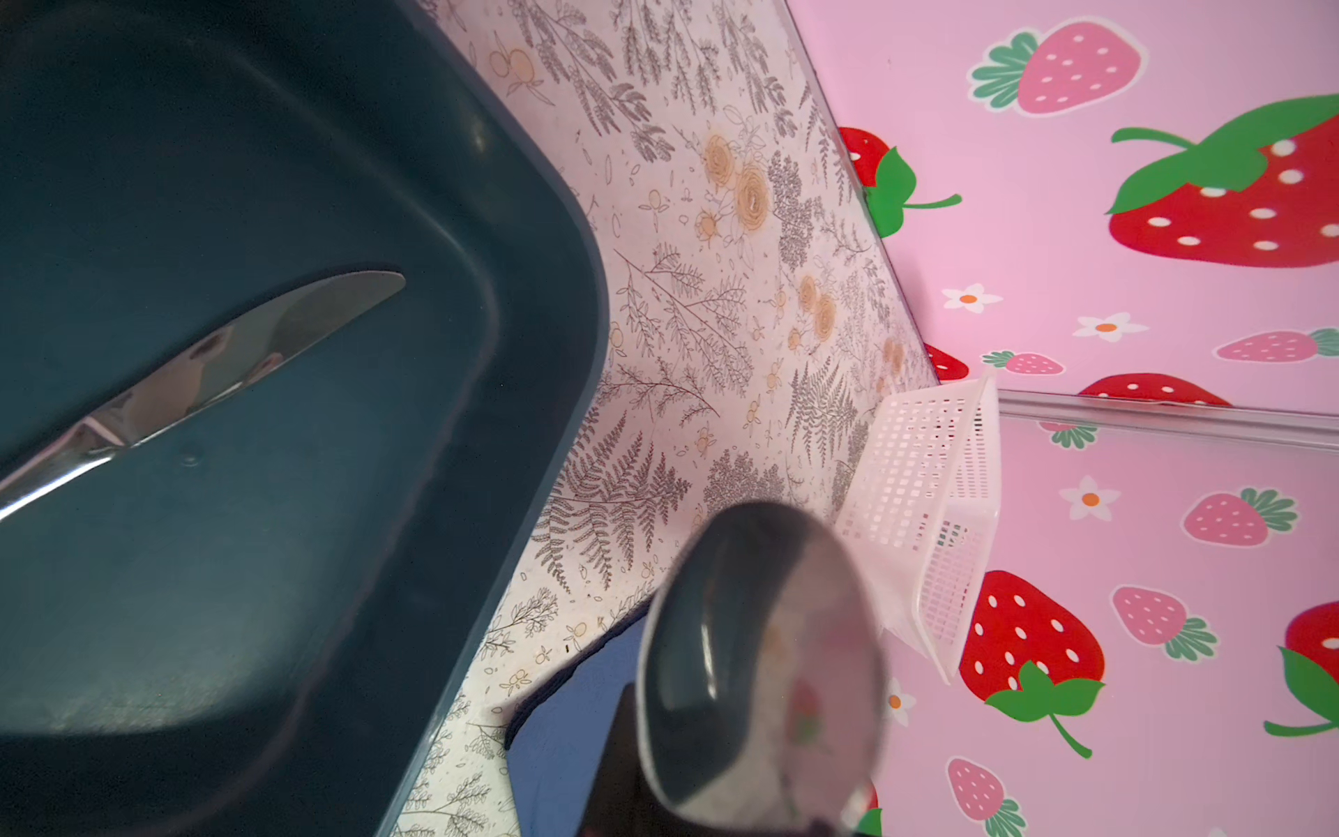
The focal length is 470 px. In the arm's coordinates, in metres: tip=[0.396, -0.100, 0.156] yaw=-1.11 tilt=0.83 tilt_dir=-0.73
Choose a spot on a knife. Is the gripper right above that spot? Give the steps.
Knife: pixel (244, 350)
Going straight down, the gripper lands at: (400, 525)
Offset right in the image ≈ -0.040 m
Offset up in the image ≈ 0.067 m
Image right, in the arm's axes = (cos(yaw), sin(yaw)) = (cos(-1.11), sin(-1.11)) = (0.445, -0.896)
Image up, in the arm's axes = (-sin(yaw), cos(yaw)) = (0.896, 0.445)
Move = offset right · image right + offset up · image up = -0.040 · (0.445, -0.896) + 0.067 · (0.896, 0.445) = (0.042, 0.066) m
Goal = tip + move = (0.396, -0.100) + (0.042, 0.066) = (0.438, -0.034) m
Length of the move = √(0.042² + 0.066²) = 0.078 m
Lined up (within 0.02 m)? 0.078 ≥ 0.02, so no
